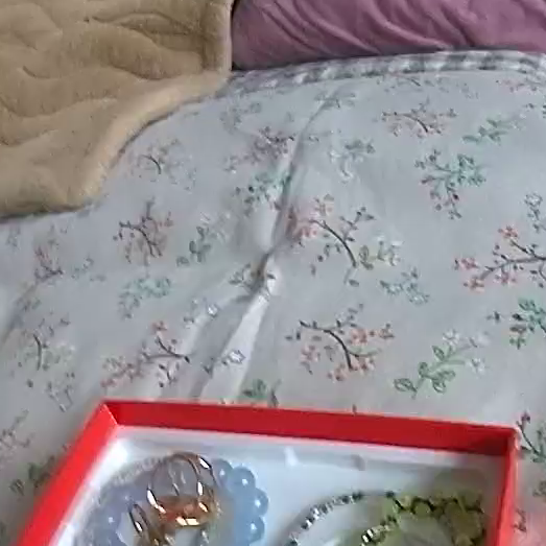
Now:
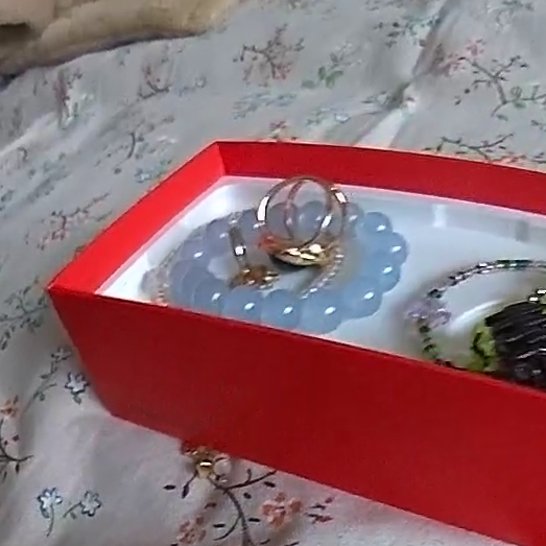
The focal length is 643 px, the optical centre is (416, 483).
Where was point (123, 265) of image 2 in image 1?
[55, 540]
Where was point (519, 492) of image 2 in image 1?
out of view
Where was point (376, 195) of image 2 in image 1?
[239, 444]
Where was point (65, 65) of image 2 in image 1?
out of view
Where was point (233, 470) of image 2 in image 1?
out of view
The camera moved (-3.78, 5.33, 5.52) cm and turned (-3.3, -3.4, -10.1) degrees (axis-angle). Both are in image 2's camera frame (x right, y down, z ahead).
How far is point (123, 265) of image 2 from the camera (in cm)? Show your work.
In image 1: (55, 540)
Lens distortion: too large to triangulate
Depth ≈ 18.4 cm
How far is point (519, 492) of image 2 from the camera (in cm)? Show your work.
In image 1: out of view, so can't triangulate
Depth ≈ 14.9 cm
